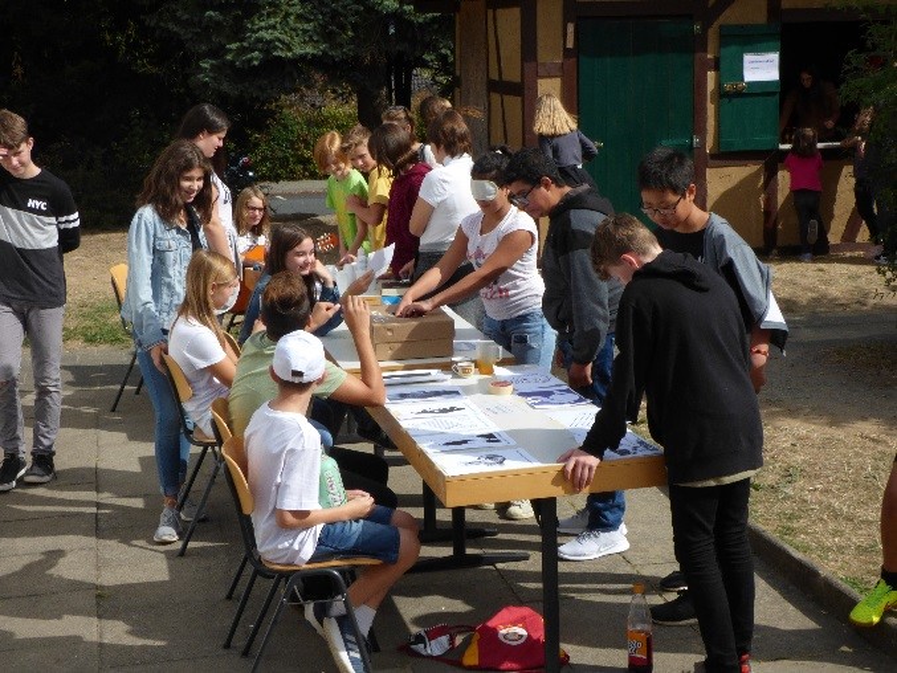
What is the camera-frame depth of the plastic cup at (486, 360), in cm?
594.5
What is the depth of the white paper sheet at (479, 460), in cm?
468.4
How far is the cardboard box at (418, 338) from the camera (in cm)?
617.6
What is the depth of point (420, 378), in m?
5.871
